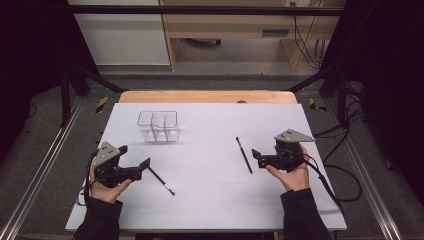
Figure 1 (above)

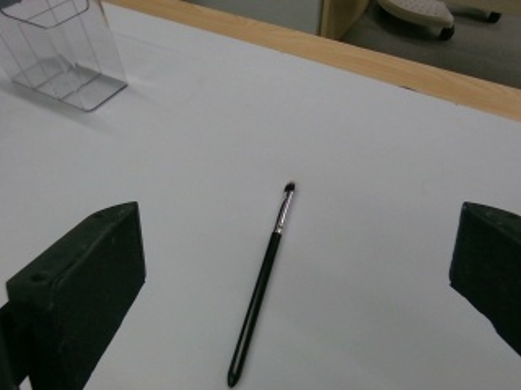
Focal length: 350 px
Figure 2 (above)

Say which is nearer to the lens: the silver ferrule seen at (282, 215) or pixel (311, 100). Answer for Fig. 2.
silver ferrule seen at (282, 215)
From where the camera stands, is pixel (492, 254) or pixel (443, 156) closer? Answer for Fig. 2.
pixel (492, 254)
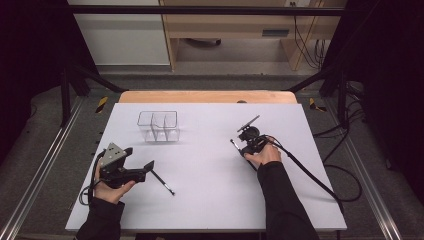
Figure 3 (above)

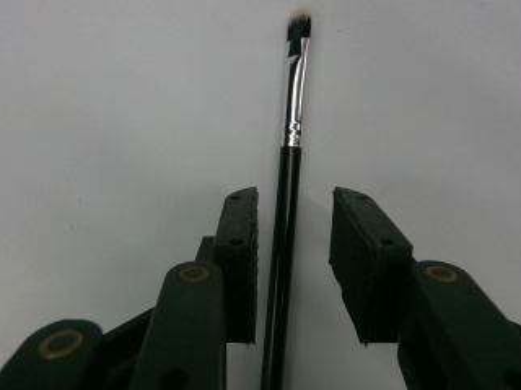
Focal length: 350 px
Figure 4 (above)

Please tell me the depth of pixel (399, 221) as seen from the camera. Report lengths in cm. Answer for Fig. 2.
26.2
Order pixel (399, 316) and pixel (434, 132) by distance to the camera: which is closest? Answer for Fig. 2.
pixel (399, 316)
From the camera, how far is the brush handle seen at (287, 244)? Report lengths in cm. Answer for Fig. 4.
12.6
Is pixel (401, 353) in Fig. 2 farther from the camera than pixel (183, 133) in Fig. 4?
Yes.
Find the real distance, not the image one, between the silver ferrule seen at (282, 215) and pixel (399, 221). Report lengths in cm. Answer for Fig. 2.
8.8
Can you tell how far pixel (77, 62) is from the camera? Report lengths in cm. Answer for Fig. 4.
13.2
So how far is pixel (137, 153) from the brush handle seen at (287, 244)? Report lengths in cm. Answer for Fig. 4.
6.4
